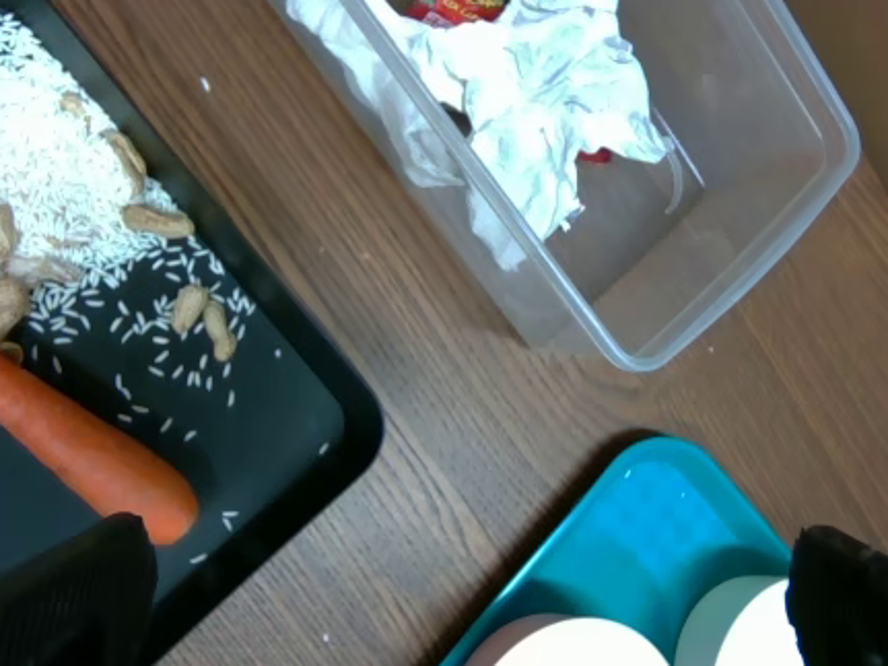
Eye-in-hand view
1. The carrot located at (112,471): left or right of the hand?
left
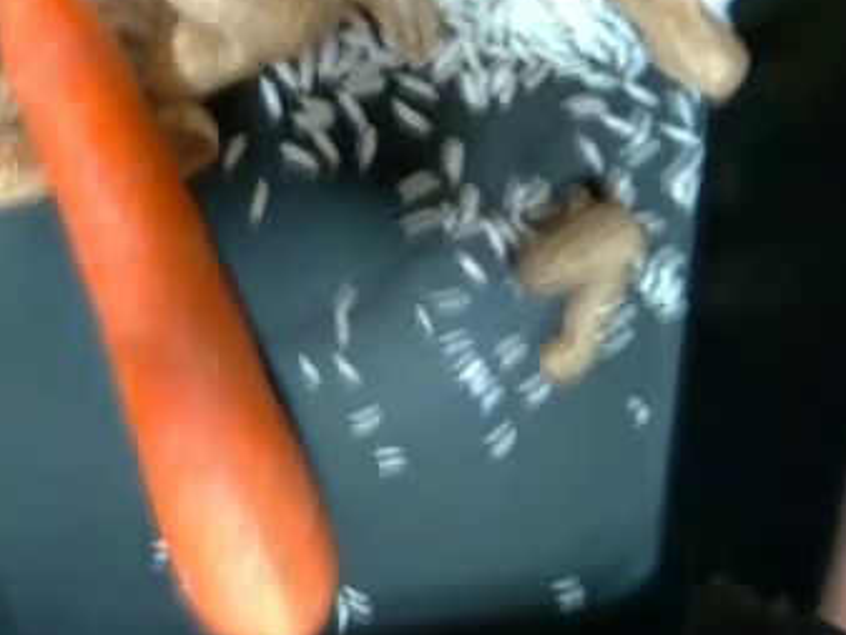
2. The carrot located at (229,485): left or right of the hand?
left
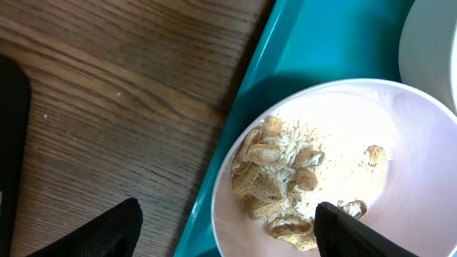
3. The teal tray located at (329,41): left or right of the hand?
right
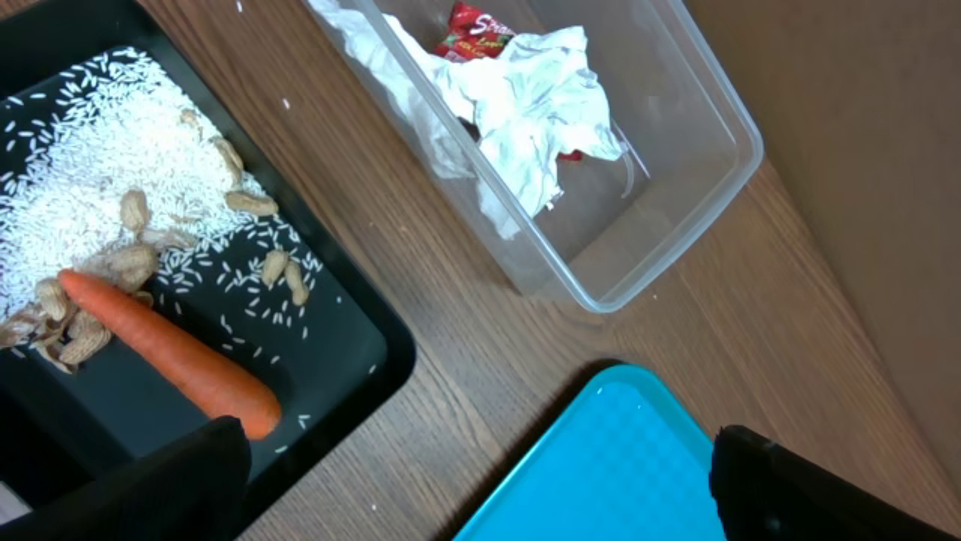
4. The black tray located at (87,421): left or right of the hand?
left
